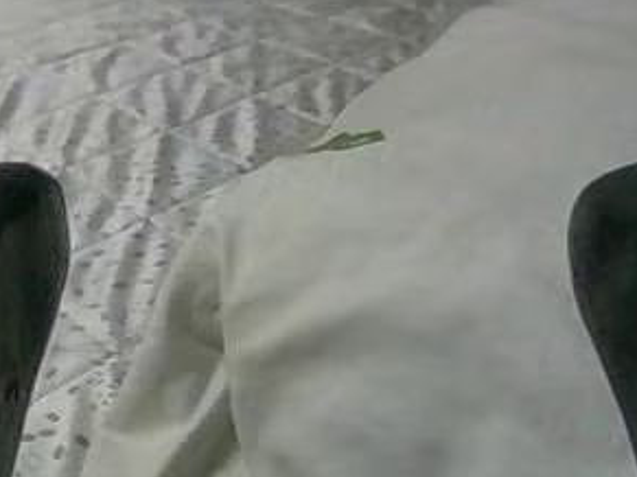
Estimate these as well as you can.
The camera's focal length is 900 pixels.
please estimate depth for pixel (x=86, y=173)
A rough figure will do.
approx. 64 centimeters

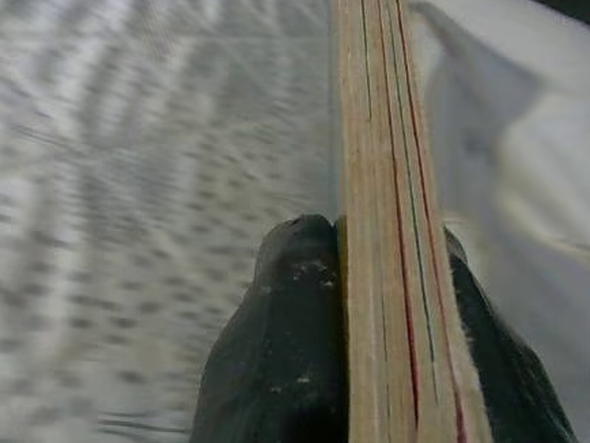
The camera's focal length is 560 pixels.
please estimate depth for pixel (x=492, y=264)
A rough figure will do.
approx. 37 centimeters

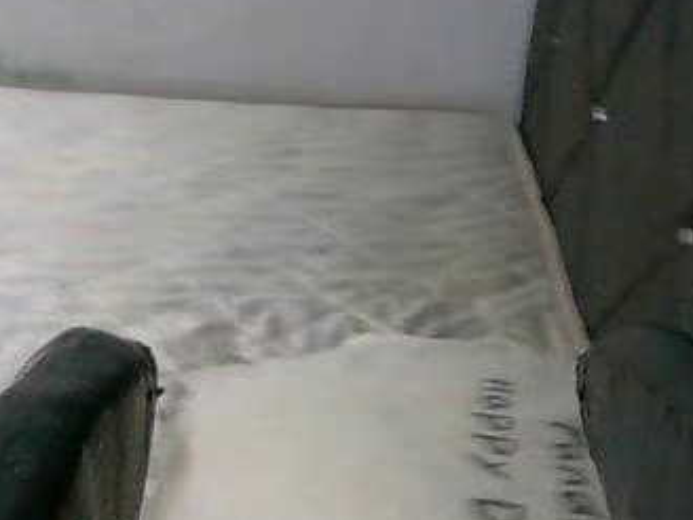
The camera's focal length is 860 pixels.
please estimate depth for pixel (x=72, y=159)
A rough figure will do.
approx. 104 centimeters

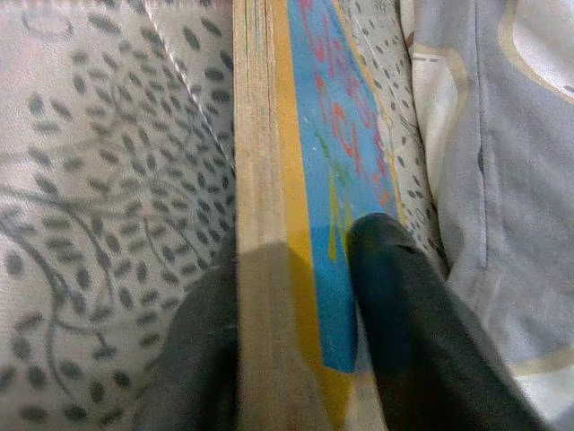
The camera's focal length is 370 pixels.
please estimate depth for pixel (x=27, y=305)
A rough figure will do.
approx. 7 centimeters

